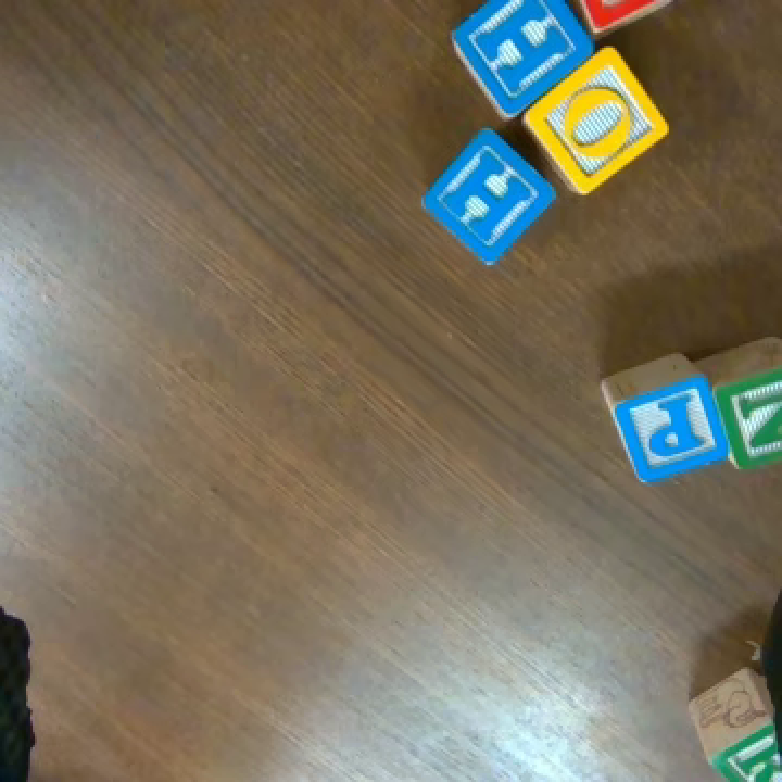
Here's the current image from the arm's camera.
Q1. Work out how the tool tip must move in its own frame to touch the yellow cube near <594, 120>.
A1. Move the gripper 0.064 m right, 0.053 m up and 0.148 m forward.

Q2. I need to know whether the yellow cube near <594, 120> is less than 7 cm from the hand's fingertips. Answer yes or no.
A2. No.

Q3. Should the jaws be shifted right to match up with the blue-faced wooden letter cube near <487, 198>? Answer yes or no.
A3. Yes.

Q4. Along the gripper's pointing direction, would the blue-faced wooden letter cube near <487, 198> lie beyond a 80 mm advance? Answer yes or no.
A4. Yes.

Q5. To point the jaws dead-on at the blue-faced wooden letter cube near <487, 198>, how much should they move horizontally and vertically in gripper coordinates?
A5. Shift 0.035 m right and 0.030 m up.

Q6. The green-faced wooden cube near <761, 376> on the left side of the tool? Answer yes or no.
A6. No.

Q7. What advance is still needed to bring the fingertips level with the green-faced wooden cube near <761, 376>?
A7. Roughly 0.127 m ahead of the tips.

